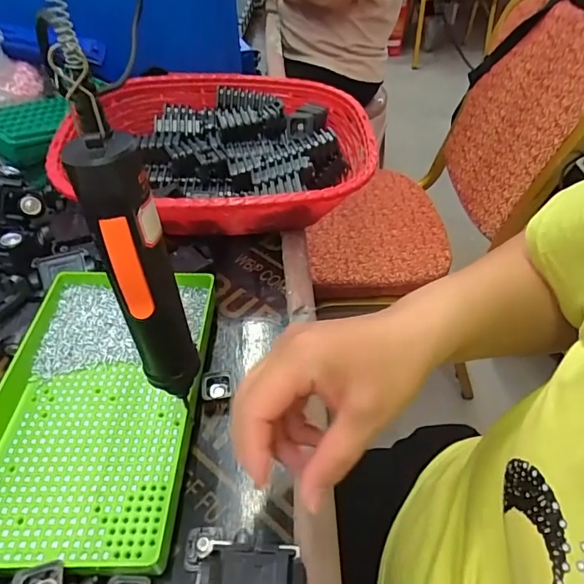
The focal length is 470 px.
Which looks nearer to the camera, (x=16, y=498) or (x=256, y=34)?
(x=16, y=498)

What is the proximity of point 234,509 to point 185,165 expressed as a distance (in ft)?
1.213

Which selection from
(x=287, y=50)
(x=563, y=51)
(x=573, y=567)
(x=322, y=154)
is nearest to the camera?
(x=573, y=567)

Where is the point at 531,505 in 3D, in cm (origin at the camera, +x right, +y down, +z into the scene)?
(11.7, 10.4, 22.8)

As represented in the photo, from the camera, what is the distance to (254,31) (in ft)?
3.273

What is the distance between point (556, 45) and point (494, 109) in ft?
0.528

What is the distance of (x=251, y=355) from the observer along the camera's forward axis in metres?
0.447

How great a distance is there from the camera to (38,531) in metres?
0.342

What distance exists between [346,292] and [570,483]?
68.1 centimetres

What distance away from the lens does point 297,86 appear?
61.8cm

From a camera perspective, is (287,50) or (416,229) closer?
(416,229)

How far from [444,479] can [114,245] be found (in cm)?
31.8

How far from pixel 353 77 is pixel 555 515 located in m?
1.138

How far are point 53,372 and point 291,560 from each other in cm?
25.5

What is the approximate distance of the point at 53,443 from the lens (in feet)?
1.266

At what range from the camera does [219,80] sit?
62.1 centimetres

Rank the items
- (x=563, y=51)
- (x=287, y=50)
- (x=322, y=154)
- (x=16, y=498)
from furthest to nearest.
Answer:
(x=287, y=50)
(x=563, y=51)
(x=322, y=154)
(x=16, y=498)

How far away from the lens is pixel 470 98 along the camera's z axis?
93.2 centimetres

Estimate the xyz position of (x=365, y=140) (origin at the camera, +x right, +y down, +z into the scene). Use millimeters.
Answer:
(87, -179, 539)

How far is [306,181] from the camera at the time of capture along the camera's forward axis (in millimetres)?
516

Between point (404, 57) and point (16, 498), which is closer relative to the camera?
point (16, 498)

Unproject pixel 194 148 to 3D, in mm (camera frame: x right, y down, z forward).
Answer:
(-115, -171, 554)

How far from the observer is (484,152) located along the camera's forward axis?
893 mm
